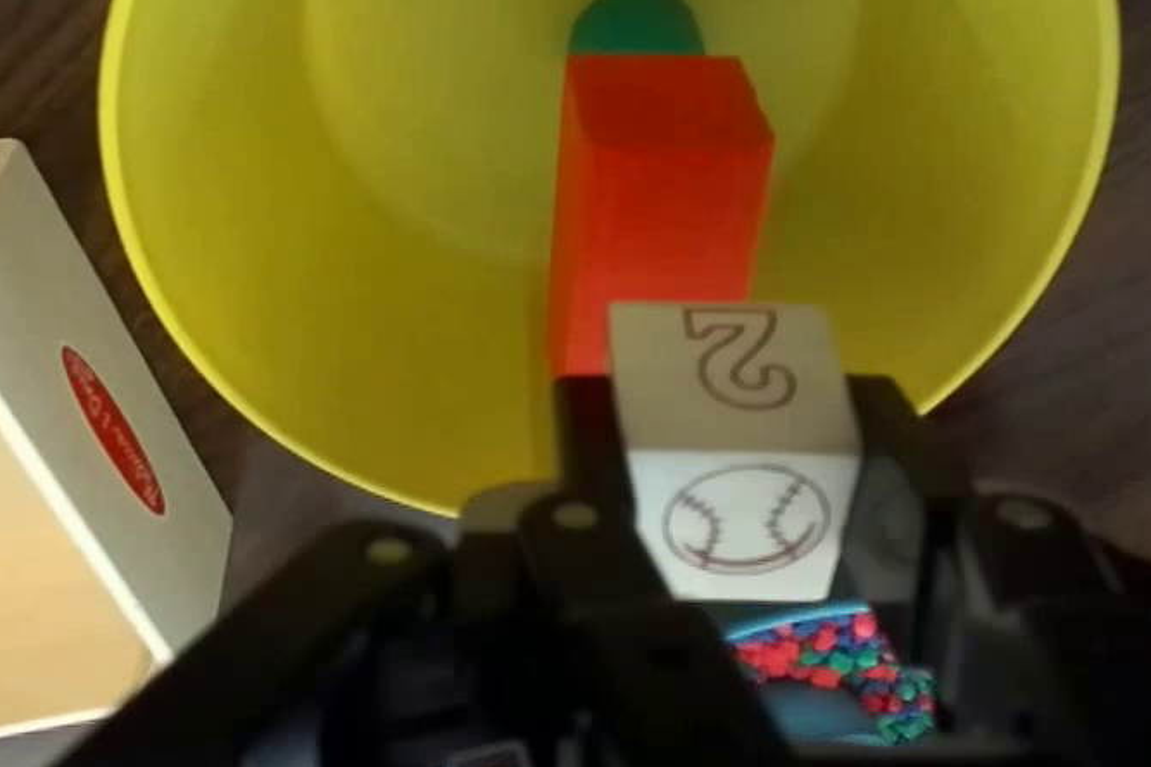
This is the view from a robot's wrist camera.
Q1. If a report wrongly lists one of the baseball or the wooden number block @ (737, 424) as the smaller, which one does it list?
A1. the wooden number block

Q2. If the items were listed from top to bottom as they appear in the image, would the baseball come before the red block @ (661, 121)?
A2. no

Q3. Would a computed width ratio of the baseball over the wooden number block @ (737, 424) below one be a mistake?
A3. no

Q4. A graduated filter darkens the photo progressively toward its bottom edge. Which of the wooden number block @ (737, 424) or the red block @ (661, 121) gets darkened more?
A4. the wooden number block

